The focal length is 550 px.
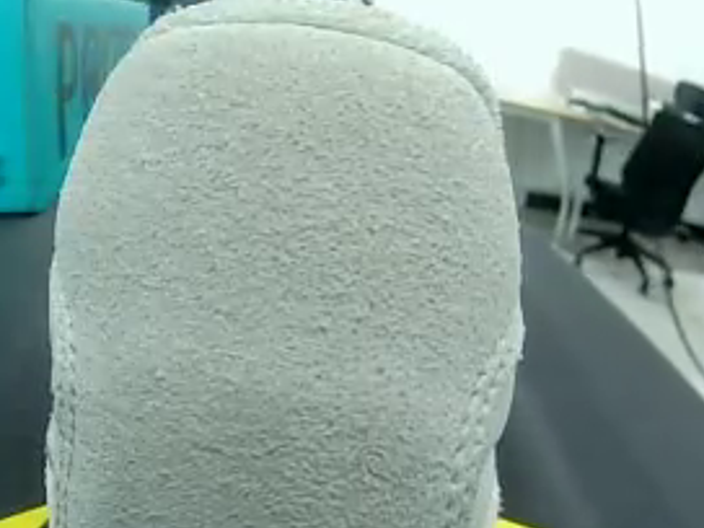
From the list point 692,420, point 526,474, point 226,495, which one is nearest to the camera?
point 226,495

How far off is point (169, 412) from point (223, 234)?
2.2 centimetres

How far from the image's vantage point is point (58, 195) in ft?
1.155

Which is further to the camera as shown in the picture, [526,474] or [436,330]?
[526,474]

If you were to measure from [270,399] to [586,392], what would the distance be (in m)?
0.202

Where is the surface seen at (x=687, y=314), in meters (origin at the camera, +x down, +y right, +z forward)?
(0.211, 1.715, 2.391)

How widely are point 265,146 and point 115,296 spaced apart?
25 millimetres

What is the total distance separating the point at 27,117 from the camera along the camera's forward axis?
292mm

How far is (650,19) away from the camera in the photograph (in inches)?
121.98

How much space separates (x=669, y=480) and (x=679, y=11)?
13.607 ft

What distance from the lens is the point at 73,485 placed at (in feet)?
0.195

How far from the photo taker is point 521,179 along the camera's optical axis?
3.548 m

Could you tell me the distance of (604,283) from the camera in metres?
2.497

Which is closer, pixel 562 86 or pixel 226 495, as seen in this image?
pixel 226 495

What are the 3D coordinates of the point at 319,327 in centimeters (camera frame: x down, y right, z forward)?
(0.7, -0.4, 6.1)

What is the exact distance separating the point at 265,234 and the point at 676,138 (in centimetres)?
269.0

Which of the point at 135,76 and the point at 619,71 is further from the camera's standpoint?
the point at 619,71

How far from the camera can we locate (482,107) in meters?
0.068

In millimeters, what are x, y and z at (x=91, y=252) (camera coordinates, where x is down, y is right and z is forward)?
(-2, -31, 60)

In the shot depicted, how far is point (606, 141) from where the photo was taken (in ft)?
9.954

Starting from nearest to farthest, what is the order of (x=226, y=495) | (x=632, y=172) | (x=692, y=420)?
(x=226, y=495) < (x=692, y=420) < (x=632, y=172)

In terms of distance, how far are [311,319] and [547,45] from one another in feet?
11.769

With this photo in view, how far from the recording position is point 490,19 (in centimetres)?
300.8
